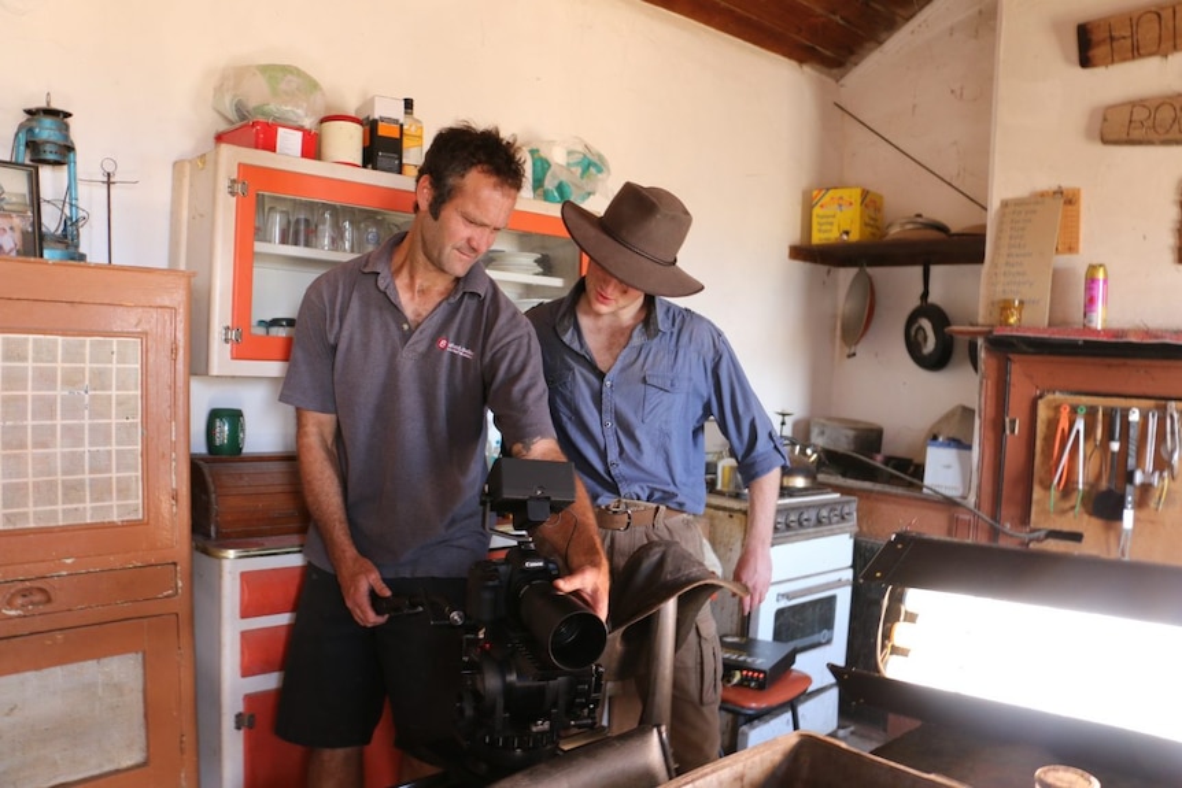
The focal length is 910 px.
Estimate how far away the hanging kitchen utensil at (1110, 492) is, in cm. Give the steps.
Opposite edges: (1120, 408), (1098, 519)
Actual size: about 38.6 cm
Size in the image = sqrt((1120 - 1098)^2 + (519 - 408)^2) = 113 px
Depth = focal length * actual size / size in the image = 910 * 38.6 / 113 = 310.8 cm
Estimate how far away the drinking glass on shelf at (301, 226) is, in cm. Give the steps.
Opposite edges: (304, 201), (302, 247)
Actual size: about 12.5 cm
Size in the image = sqrt((304 - 302)^2 + (247 - 201)^2) = 46 px
Depth = focal length * actual size / size in the image = 910 * 12.5 / 46 = 247.3 cm
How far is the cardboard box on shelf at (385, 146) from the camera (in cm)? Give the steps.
Opposite edges: (383, 118), (383, 172)
Actual size: about 15.2 cm
Size in the image = 172 - 118 = 54 px
Depth = focal length * actual size / size in the image = 910 * 15.2 / 54 = 256.1 cm
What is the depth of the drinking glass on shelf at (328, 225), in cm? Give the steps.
Opposite edges: (326, 207), (326, 251)
Actual size: about 12.3 cm
Size in the image = 251 - 207 = 44 px
Depth = focal length * actual size / size in the image = 910 * 12.3 / 44 = 254.4 cm
